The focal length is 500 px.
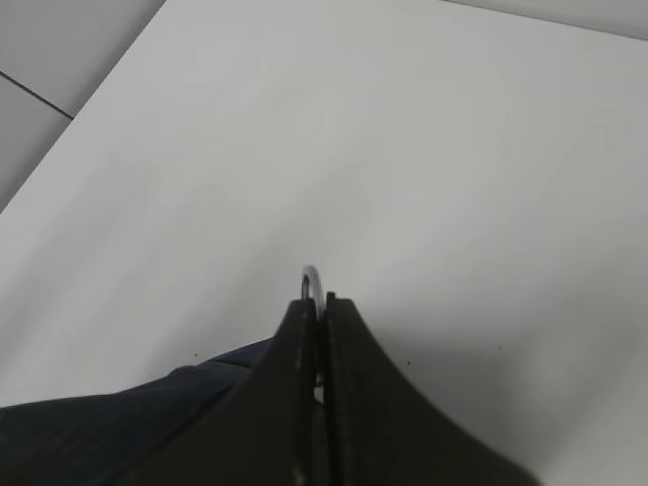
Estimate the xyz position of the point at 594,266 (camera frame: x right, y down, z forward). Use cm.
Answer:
(13.9, 2.2, 26.0)

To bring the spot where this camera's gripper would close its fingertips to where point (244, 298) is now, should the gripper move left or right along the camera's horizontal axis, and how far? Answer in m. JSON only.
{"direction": "left", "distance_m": 0.061}

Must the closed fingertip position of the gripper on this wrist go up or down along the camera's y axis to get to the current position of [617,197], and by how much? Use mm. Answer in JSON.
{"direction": "up", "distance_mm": 40}

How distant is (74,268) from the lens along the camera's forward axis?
0.525m

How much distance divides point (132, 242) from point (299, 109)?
210 mm

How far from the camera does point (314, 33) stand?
1.597 feet

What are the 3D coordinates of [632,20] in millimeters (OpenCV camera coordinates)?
(188, -125, 307)

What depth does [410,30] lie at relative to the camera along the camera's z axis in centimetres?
41.7

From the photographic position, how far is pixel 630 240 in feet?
0.844

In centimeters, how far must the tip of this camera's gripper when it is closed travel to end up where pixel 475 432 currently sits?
17.2

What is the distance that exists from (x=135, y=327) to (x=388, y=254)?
24.1 centimetres

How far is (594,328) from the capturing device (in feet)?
0.811

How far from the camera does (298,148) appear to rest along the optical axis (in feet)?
1.389

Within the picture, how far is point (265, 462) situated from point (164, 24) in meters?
0.718

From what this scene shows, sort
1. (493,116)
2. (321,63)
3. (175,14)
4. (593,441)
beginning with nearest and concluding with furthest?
1. (593,441)
2. (493,116)
3. (321,63)
4. (175,14)

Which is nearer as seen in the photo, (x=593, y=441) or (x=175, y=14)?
(x=593, y=441)

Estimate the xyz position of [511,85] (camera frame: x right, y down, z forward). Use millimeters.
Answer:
(126, -94, 339)

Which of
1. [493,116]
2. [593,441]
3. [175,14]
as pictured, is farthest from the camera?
[175,14]

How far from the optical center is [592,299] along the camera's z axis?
25.3cm

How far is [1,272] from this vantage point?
607 mm

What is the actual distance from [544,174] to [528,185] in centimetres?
1.1

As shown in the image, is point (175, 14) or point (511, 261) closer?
point (511, 261)

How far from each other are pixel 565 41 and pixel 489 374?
0.739ft

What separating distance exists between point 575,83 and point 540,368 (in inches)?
7.09

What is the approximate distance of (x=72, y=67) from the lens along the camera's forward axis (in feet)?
2.305

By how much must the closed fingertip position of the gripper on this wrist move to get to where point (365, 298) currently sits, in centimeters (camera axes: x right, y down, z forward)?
(2.6, 2.2, 20.1)

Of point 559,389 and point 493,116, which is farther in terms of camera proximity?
point 493,116
